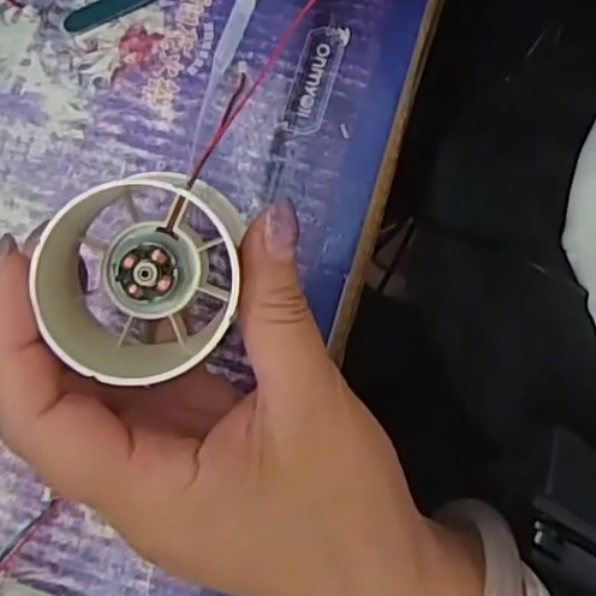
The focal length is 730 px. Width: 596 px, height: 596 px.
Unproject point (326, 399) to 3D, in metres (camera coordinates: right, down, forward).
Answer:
(0.008, 0.025, 0.204)

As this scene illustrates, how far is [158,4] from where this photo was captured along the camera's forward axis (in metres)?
0.288

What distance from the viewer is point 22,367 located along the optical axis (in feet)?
0.594

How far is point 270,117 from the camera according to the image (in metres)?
0.283

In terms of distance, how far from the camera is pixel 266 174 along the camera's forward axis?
28.3cm

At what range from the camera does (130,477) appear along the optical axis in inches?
7.42

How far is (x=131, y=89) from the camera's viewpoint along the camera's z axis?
0.286 m

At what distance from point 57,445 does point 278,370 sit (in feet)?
0.184

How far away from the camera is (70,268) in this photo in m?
0.214

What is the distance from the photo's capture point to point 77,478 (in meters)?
0.185

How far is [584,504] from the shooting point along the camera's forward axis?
0.255m

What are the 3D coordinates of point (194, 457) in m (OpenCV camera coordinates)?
(-0.026, 0.038, 0.196)

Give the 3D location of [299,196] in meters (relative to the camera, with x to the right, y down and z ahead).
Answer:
(0.001, -0.041, 0.282)

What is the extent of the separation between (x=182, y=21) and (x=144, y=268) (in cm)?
13.6
